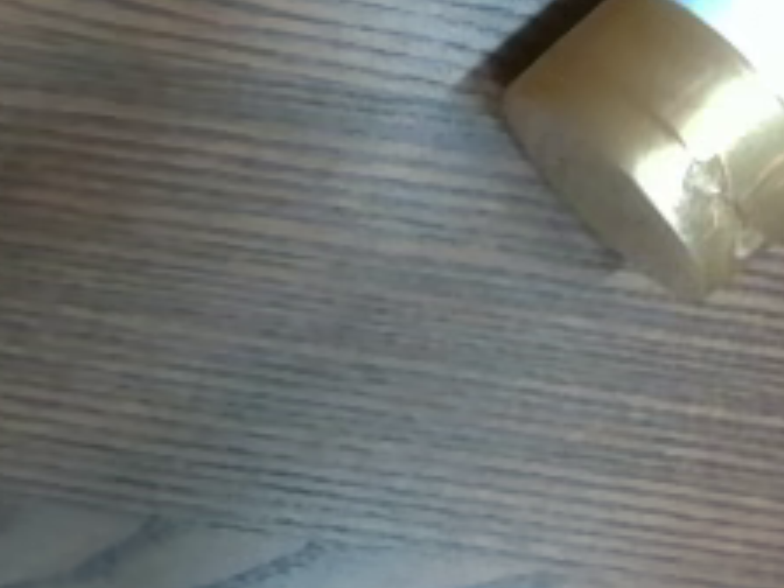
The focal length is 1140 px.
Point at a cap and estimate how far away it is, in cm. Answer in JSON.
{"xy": [673, 152], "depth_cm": 17.1}
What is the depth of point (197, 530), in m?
0.232
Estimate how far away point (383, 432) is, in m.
0.228
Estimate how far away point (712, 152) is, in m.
0.170
